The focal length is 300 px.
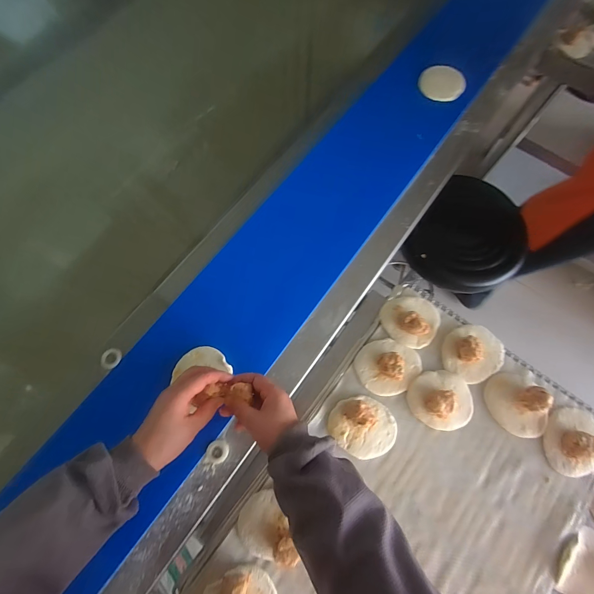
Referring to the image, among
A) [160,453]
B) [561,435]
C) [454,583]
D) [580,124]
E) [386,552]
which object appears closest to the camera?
[386,552]

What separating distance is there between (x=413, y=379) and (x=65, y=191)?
2222 mm

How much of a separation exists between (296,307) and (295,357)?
0.340 feet

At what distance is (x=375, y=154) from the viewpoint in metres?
0.583

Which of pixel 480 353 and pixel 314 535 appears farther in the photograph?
pixel 480 353

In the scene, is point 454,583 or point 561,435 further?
point 561,435

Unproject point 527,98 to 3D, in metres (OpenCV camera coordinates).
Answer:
(0.984, -0.850, 1.304)

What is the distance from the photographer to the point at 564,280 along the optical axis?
137.3 cm

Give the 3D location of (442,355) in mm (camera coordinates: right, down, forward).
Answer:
(245, 99, 514)

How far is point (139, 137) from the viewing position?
1668 millimetres

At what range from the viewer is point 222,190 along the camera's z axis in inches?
56.80

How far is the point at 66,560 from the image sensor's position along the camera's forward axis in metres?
0.280

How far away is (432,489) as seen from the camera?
459 millimetres

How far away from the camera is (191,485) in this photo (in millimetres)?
444

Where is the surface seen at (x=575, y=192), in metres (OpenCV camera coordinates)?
(0.661, -0.249, 0.725)

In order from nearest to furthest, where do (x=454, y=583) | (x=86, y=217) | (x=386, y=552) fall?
(x=386, y=552) < (x=454, y=583) < (x=86, y=217)

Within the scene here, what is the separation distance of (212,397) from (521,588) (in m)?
0.493

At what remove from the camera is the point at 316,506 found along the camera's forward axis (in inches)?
12.24

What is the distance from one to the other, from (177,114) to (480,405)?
1.835 meters

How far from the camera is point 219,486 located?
45.0 centimetres

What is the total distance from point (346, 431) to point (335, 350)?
0.141 m

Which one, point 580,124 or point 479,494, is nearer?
point 479,494

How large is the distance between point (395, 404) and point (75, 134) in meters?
2.022
